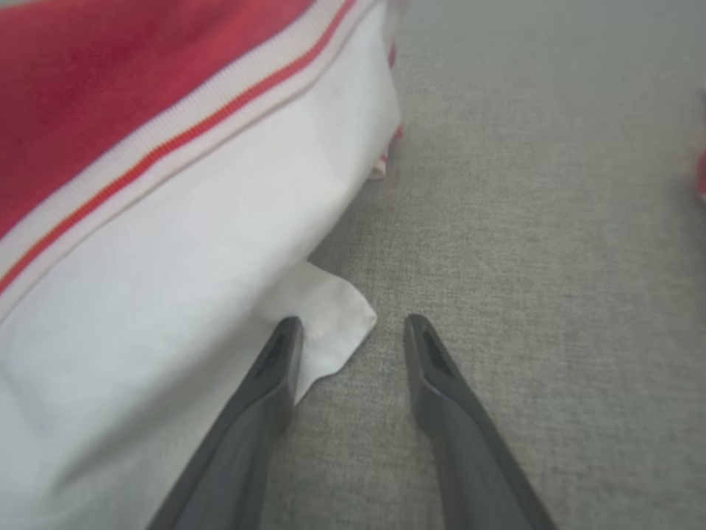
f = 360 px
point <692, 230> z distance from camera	4.3 inches
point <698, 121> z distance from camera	5.5 inches
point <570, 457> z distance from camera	3.0 inches
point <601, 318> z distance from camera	3.7 inches
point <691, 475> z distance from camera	2.9 inches
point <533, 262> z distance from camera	4.1 inches
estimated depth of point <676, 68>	6.6 inches
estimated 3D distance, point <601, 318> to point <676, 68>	6.2 inches
